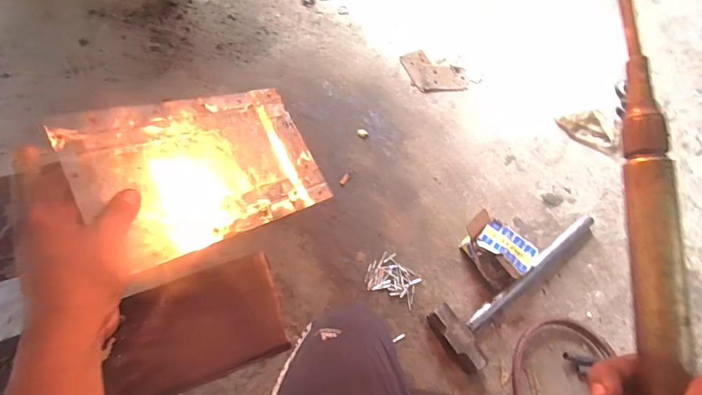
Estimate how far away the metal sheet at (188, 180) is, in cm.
43.5
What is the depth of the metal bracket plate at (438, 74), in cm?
115.1
